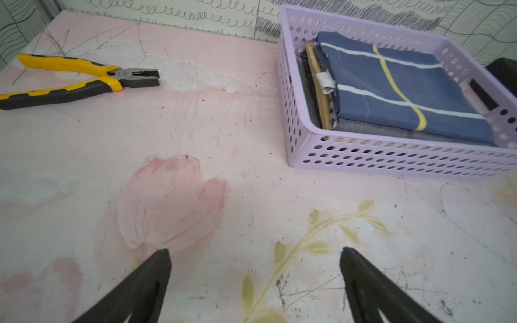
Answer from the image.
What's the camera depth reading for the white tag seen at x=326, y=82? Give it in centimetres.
22.9

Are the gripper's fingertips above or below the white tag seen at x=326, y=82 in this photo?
below

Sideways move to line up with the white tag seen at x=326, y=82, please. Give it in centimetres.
8.9 to the right

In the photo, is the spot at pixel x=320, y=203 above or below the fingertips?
above

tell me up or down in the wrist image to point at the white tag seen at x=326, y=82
up

